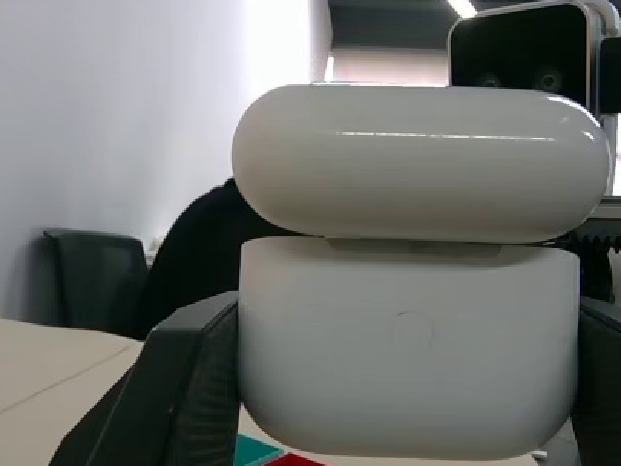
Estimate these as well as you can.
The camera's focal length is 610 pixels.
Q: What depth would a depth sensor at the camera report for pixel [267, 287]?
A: About 8.9 centimetres.
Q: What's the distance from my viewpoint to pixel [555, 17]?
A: About 17.4 centimetres.
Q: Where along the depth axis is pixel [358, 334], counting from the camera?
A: About 8.4 centimetres.
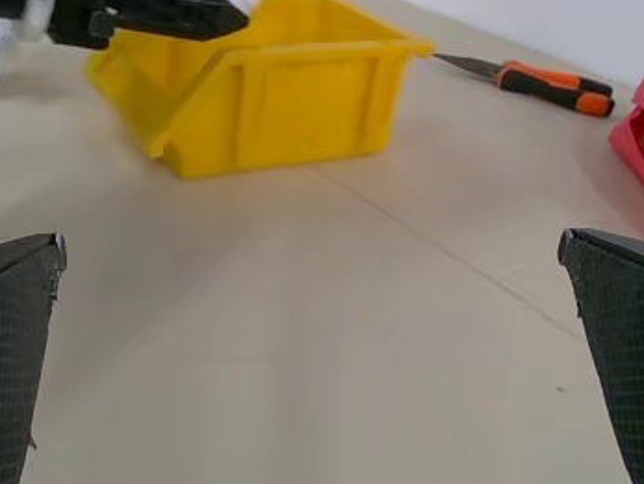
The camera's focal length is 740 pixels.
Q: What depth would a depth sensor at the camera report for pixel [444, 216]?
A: About 45.5 centimetres.
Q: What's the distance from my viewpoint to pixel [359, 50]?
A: About 41.8 centimetres.
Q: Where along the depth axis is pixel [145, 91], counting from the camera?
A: About 42.3 centimetres.
